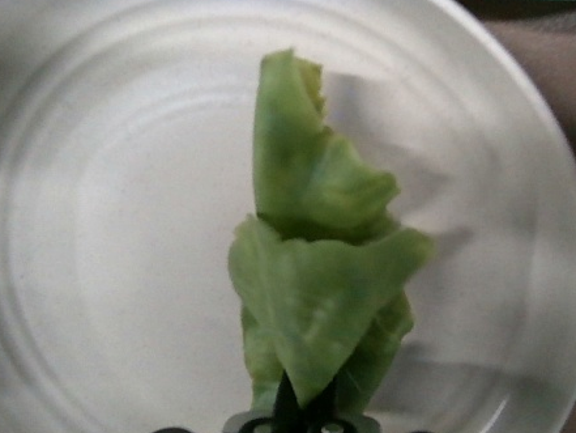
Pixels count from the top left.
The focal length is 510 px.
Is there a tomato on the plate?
No, there isn't.
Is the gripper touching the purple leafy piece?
The leafy piece is green, not purple.
Tell me the distance from the viewpoint to the spot at (529,97). (in metres) A rough figure will do.
The depth is 0.11m.
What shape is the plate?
Round
